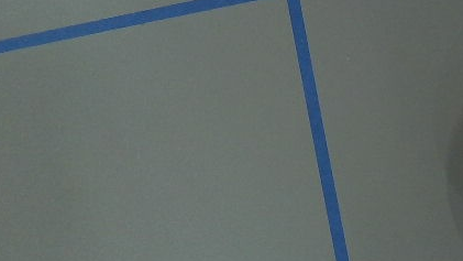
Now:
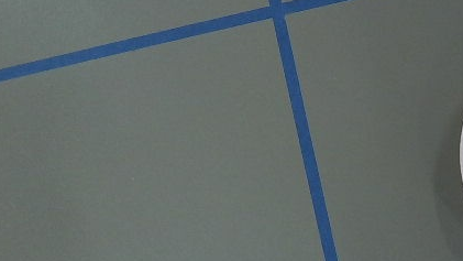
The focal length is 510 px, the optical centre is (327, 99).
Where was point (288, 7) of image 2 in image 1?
out of view
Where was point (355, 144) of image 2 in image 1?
[367, 127]
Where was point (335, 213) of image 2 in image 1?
[345, 197]
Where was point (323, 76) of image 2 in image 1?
[337, 56]
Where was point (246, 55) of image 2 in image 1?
[258, 32]
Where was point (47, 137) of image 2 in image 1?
[51, 111]
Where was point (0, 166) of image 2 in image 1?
[2, 140]
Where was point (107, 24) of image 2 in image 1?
out of view
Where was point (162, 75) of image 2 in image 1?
[170, 50]
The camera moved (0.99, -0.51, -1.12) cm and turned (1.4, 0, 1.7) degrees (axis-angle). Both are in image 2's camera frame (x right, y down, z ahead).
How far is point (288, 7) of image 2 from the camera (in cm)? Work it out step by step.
In image 1: out of view, so can't triangulate
Estimated depth ≈ 41.3 cm
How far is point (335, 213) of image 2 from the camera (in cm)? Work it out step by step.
In image 1: (345, 197)
Lens distortion: small
Corrected for the turn = (345, 197) rotated by (-1.4, 0, -1.7) degrees = (348, 209)
Parallax in x = 348 - 335 = 13 px
Pixels from centre = 348 - 327 = 21 px
Depth = (focal length × move right - pixels from centre × move ahead) / parallax = (510 × 0.99 - 21 × (-1.12)) / 13 = (504.9 - (-23.52)) / 13 = 528.42 / 13 = 40.6 cm
